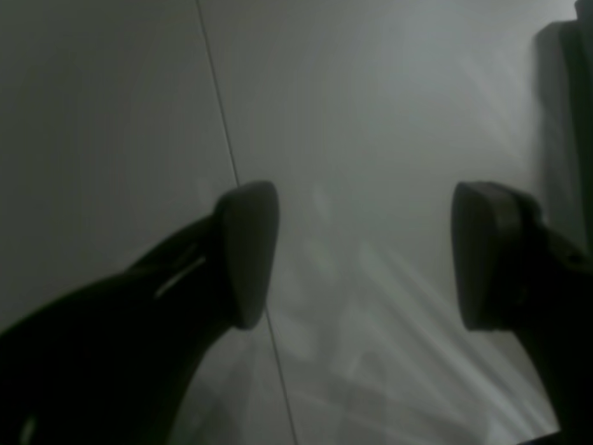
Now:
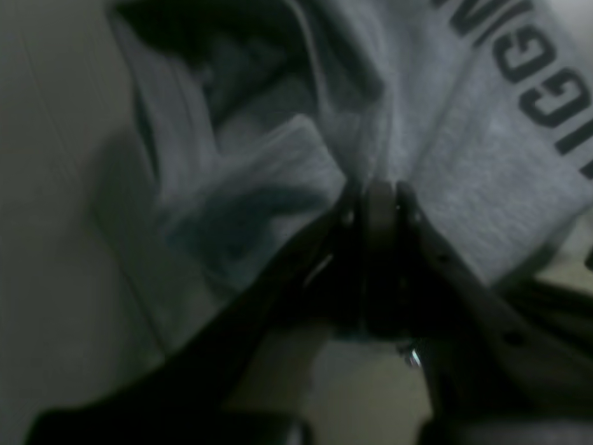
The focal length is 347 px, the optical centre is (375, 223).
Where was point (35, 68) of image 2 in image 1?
[207, 15]
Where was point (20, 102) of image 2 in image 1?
[176, 46]
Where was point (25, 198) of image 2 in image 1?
[154, 158]
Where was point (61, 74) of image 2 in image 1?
[238, 33]
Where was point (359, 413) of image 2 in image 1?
out of view
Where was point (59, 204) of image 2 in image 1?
[197, 178]
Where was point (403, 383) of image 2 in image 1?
out of view
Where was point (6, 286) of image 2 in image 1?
[95, 257]
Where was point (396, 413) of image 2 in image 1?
out of view
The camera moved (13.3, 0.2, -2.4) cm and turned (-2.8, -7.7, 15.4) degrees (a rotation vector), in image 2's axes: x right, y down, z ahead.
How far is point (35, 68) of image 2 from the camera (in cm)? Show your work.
Same point in image 1: (207, 15)
Lens distortion: too large to triangulate
Estimated depth ≈ 23.4 cm
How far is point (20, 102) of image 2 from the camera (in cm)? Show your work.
Same point in image 1: (176, 46)
Lens distortion: too large to triangulate
Estimated depth ≈ 23.4 cm
